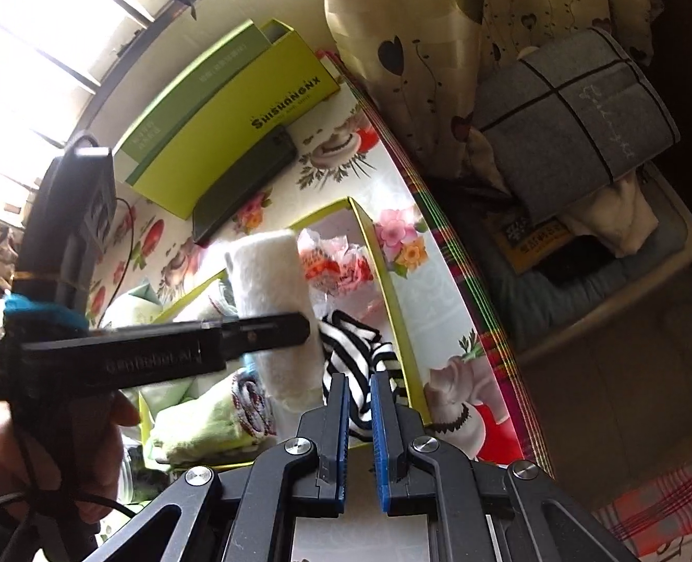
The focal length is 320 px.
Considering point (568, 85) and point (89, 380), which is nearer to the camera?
point (89, 380)

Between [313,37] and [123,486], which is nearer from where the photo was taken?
[123,486]

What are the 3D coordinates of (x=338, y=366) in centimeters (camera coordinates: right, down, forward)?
(-0.4, 4.5, 16.7)

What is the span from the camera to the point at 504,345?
16.4cm

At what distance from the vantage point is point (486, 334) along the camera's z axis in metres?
0.165

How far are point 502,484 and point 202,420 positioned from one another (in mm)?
207

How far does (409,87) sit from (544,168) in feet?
0.693

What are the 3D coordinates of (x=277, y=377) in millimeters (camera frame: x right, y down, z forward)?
(-40, 55, 177)

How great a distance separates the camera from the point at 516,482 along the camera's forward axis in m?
0.058

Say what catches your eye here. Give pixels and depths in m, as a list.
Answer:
- wipes pack (132,305): 0.309 m
- black-and-white striped cloth (356,357): 0.164 m
- grey bag (570,117): 0.324 m

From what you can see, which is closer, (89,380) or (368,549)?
(89,380)

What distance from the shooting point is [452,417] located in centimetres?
16.1

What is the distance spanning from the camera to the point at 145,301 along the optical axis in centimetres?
32.8

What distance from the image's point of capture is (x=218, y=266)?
0.321 metres

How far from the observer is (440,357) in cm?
17.6

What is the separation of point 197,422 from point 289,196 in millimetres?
215

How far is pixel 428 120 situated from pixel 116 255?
2.071ft

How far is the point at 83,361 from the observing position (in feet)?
0.257
